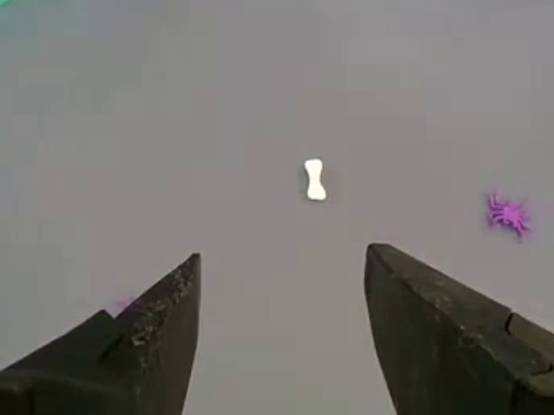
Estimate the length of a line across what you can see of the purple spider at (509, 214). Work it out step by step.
True span ≈ 2.5 cm
Edge pixels: (487, 204), (530, 224)
Span in the image = √((530 − 487)² + (224 − 204)²) = 47 px
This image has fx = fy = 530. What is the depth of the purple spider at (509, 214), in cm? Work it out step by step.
Distance from the camera = focal length × true span / span in the image = 530 × 2.5 / 47 = 28.2 cm
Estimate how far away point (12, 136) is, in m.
0.274
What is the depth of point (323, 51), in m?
0.355
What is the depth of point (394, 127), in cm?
31.9
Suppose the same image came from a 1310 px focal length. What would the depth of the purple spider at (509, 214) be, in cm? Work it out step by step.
Distance from the camera = focal length × true span / span in the image = 1310 × 2.5 / 47 = 69.7 cm
